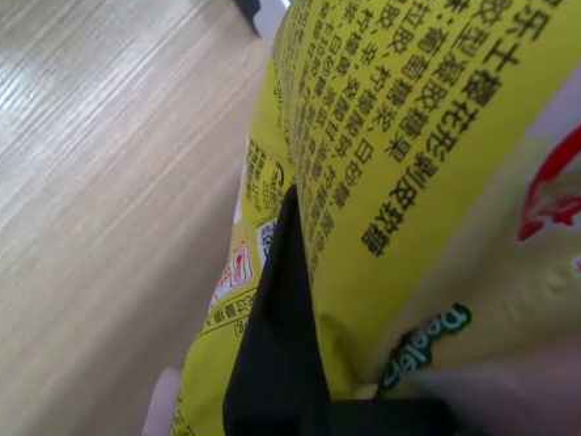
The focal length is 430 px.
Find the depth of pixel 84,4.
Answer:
25.0 centimetres or so.
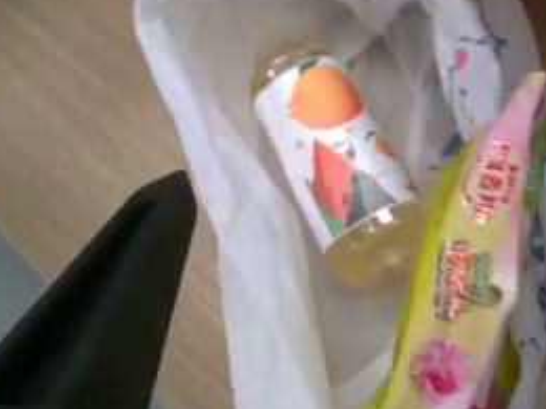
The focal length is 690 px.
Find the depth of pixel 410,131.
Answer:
41.1 centimetres or so.
